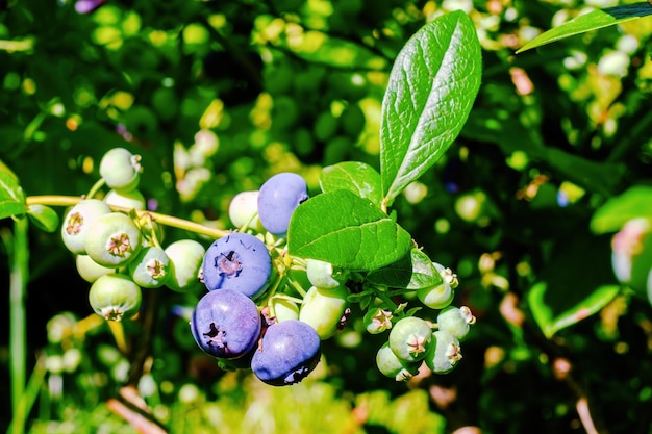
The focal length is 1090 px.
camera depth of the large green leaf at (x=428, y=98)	243 mm.
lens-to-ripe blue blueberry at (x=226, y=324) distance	219 mm.
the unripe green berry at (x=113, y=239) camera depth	232 mm.
